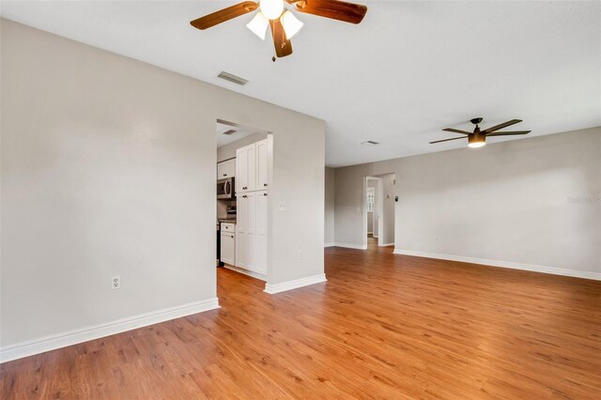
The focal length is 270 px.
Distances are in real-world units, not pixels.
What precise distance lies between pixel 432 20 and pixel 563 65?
1630 mm

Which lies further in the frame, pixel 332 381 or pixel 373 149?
pixel 373 149

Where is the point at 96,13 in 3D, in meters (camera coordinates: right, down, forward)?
(-1.48, -1.35, 1.97)

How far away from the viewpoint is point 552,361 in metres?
2.04

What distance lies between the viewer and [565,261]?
472 cm

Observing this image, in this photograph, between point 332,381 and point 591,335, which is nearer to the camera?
point 332,381

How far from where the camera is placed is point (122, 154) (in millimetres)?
2516

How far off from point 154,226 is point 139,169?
57 centimetres

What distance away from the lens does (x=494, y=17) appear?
1940 millimetres

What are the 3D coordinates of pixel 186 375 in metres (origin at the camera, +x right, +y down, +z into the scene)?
(-0.77, 1.19, 1.84)

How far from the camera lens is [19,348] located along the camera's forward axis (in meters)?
2.03

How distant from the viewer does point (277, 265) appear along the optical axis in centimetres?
369

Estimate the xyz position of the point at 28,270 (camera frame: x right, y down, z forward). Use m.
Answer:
(-2.08, 0.54, 2.08)

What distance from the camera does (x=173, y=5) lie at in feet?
6.16

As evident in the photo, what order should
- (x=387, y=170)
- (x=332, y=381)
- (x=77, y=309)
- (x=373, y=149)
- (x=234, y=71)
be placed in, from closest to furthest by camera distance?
(x=332, y=381) < (x=77, y=309) < (x=234, y=71) < (x=373, y=149) < (x=387, y=170)

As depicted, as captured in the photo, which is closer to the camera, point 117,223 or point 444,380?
point 444,380

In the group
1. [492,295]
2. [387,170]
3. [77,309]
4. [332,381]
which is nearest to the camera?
[332,381]

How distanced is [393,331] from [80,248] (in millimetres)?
2848

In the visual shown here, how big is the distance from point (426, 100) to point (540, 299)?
293 cm

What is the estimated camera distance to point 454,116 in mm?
4039

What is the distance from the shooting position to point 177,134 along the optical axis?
9.29 ft

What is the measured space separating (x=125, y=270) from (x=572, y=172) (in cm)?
677

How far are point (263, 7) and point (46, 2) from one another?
1.60m
